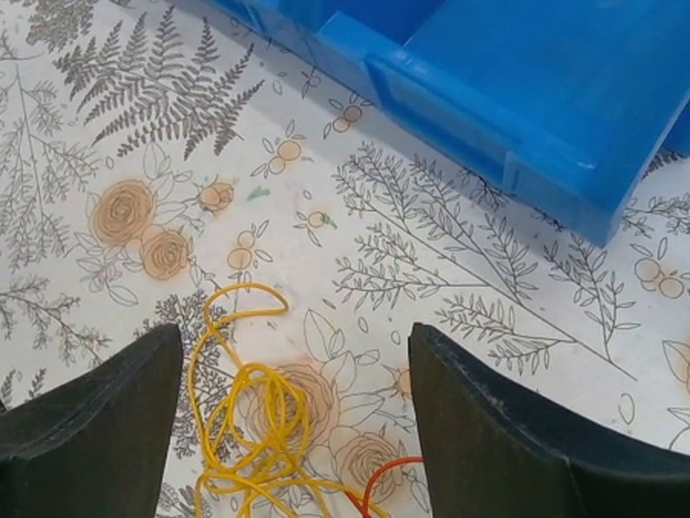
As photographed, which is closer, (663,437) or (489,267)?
(663,437)

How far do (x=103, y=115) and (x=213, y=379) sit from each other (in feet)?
0.595

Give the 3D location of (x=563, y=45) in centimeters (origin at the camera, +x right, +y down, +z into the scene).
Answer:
(9.9, -9.8, 28.2)

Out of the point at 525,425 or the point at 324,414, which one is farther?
the point at 324,414

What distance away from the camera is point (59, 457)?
7.2cm

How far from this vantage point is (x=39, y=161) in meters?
0.351

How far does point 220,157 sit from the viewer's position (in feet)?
1.034

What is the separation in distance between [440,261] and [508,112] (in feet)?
0.237

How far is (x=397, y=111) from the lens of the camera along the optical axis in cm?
25.8

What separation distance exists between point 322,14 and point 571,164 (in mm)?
118

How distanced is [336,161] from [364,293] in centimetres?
7.0

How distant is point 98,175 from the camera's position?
13.16 inches

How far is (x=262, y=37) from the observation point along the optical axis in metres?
0.336

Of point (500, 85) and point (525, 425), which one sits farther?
point (500, 85)

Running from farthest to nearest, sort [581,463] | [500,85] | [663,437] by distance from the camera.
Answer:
[500,85]
[663,437]
[581,463]

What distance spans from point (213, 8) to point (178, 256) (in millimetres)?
159

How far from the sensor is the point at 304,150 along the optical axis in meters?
0.302

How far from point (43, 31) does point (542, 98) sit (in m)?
0.326

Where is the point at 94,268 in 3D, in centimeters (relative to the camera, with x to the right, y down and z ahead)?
(-13.4, 0.5, 31.2)

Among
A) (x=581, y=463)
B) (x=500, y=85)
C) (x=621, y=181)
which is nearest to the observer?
(x=581, y=463)

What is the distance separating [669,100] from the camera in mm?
169

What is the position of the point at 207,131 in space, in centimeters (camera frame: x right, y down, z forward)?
(-7.5, -7.0, 32.4)

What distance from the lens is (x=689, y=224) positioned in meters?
0.243
